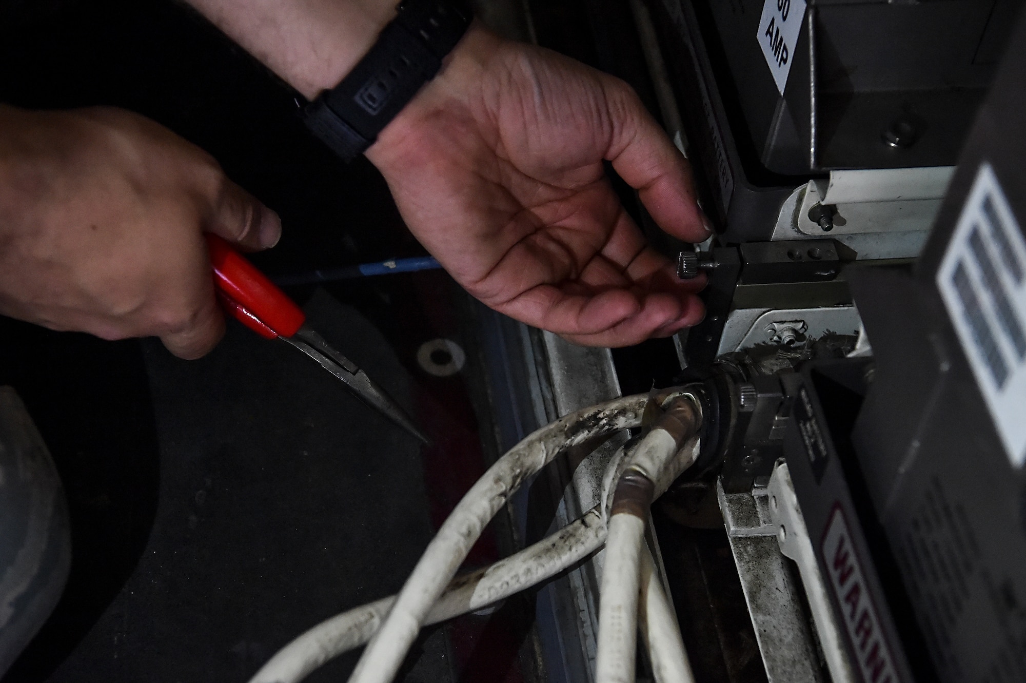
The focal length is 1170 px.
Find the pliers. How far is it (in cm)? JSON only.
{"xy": [289, 325], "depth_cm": 58.2}
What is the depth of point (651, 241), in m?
0.68
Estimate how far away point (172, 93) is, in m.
0.82
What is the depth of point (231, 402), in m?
0.70
